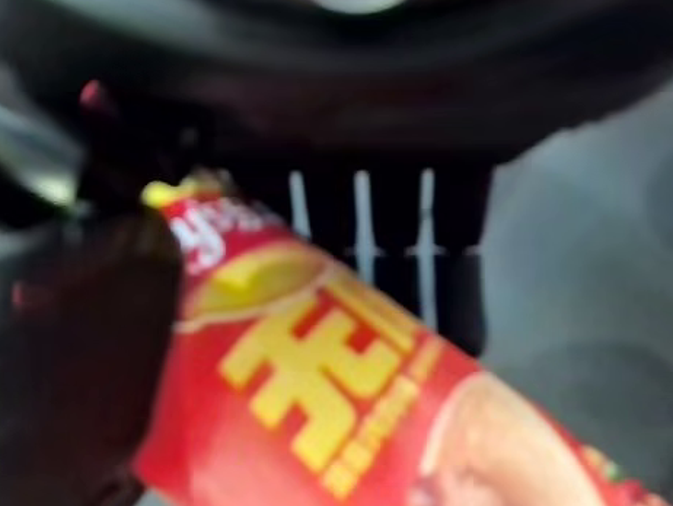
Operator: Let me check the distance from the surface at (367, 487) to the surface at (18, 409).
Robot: 0.053m
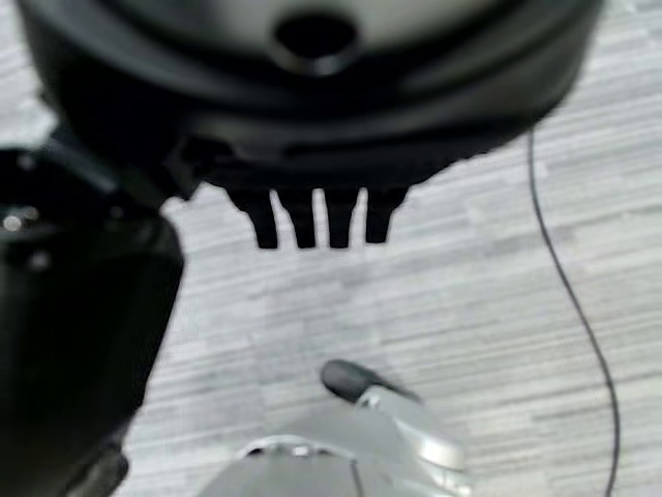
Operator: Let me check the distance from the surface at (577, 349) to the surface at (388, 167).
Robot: 0.666m
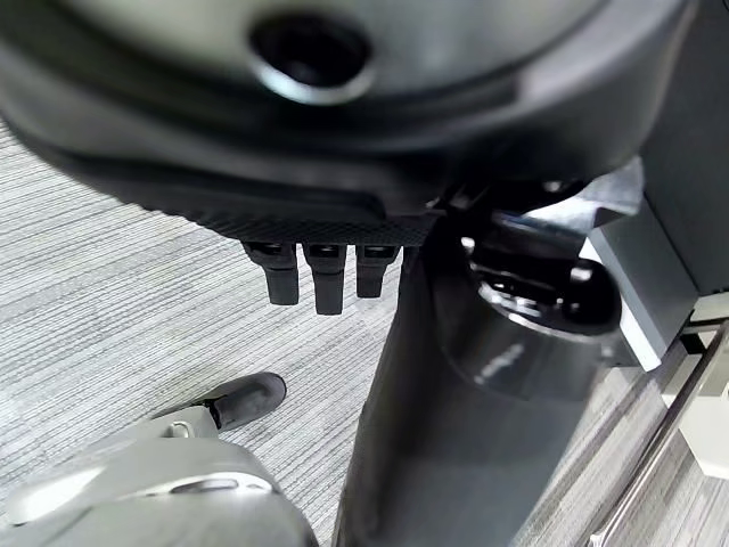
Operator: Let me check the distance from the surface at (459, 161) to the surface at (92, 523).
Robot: 0.166m
